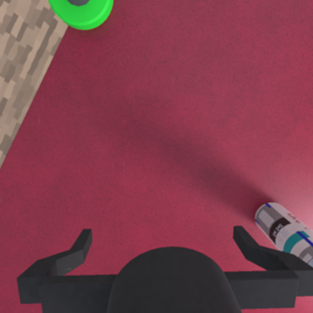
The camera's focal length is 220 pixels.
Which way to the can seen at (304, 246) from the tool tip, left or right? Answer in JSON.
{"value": "right"}
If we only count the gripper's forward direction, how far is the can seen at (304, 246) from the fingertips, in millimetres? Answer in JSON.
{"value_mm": 84}
